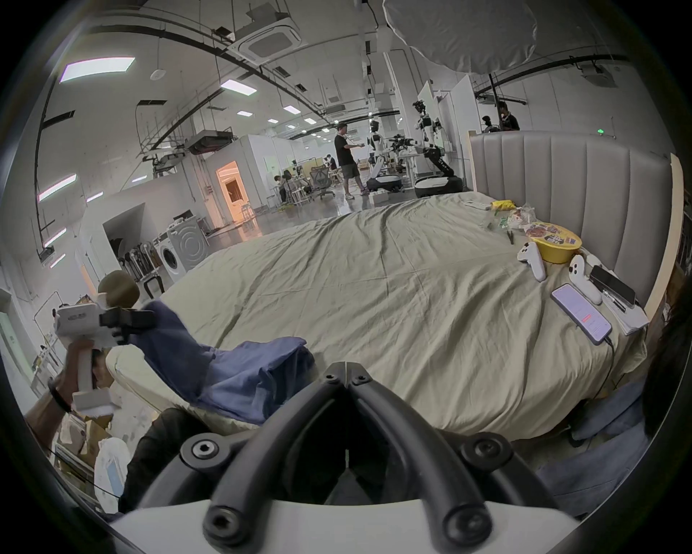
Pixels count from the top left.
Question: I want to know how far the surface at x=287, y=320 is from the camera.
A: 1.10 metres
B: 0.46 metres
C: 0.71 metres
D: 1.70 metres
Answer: B

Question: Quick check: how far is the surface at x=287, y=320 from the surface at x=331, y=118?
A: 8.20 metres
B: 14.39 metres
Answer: A

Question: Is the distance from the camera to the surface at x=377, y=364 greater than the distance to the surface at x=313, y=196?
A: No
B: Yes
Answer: A

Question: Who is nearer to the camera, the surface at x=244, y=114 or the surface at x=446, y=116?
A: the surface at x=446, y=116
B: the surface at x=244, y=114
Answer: A

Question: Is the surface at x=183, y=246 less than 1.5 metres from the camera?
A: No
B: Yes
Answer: A

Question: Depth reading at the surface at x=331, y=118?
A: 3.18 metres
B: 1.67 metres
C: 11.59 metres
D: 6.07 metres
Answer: D

